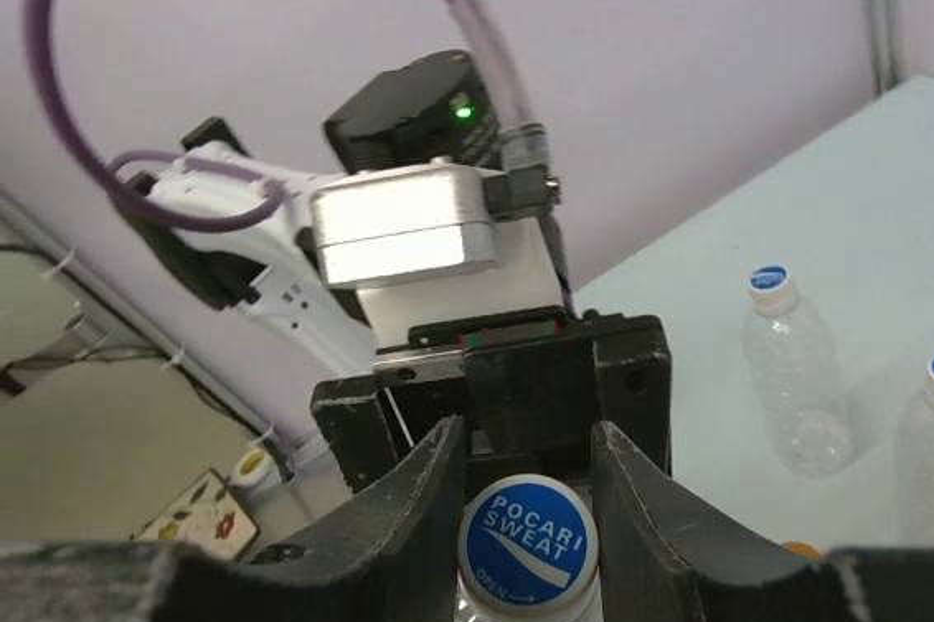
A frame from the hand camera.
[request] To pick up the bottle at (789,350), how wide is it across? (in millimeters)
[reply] Somewhere near 62 millimeters.
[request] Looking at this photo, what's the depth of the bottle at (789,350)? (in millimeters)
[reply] It's about 462 millimeters away.
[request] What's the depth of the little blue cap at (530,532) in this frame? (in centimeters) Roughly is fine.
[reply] The camera is 13 centimeters from the little blue cap at (530,532).
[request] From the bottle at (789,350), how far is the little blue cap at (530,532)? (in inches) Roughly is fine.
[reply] 15 inches
